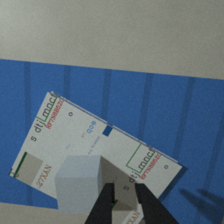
The cube at (78, 184) appears at a camera distance of 17.3 cm.
The surface at (96, 84) appears at a camera distance of 21.4 cm.
The book at (92, 138) appears at a camera distance of 21.5 cm.
The surface at (113, 170) appears at a camera distance of 22.7 cm.
The surface at (68, 44) appears at a camera distance of 20.3 cm.
